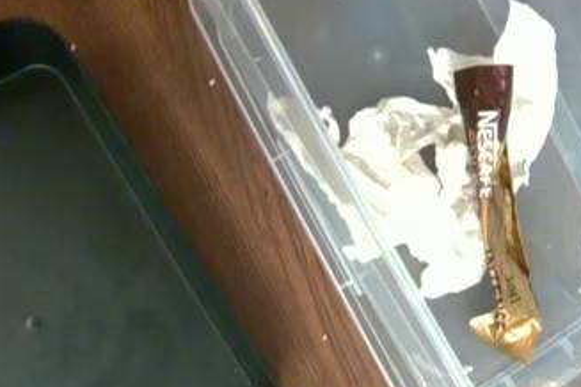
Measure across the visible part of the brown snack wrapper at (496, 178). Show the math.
Physical span ≈ 16.9 cm
Endpoints: (489, 65), (508, 354)
Span in pixels = √((508 - 489)² + (354 - 65)²) = 290 px
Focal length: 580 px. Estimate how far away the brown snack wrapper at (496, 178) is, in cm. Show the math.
Depth = focal length × physical span / span in pixels = 580 × 16.9 / 290 = 33.8 cm
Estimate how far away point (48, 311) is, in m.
0.316
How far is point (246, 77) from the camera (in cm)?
32.9
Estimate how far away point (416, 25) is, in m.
0.364
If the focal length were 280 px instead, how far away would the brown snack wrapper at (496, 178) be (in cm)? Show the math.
Depth = focal length × physical span / span in pixels = 280 × 16.9 / 290 = 16.3 cm
